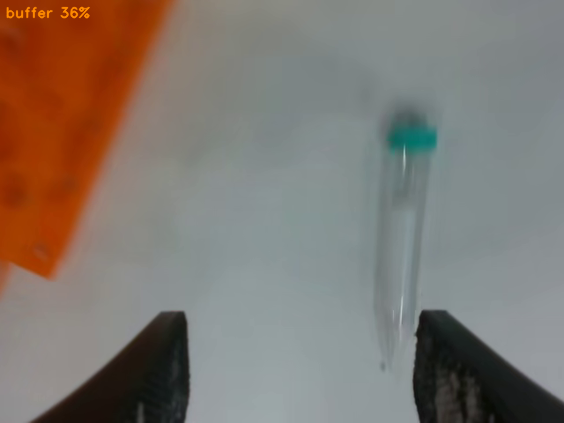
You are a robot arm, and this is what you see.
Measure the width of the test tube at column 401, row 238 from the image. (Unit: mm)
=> 21 millimeters
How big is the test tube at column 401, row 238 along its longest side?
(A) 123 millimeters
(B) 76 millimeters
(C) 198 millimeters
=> (A) 123 millimeters
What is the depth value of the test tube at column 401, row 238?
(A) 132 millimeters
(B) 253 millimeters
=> (B) 253 millimeters
